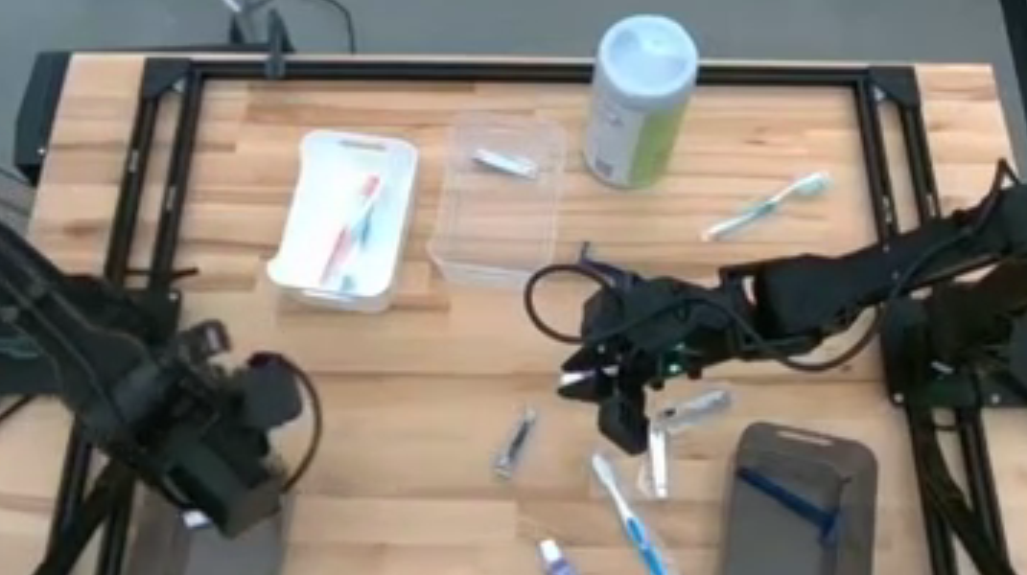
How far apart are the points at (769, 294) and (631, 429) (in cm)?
17.0
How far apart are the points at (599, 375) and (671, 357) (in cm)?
7.3
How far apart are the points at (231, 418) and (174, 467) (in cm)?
9.2
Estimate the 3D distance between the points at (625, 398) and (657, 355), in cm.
4.9
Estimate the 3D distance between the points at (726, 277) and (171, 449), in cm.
46.1
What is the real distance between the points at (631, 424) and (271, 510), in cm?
31.8
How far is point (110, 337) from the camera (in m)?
0.639
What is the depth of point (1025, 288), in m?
0.792
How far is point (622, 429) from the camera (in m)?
0.804
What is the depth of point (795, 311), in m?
0.754
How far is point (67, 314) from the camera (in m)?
0.642
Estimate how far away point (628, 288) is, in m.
0.904
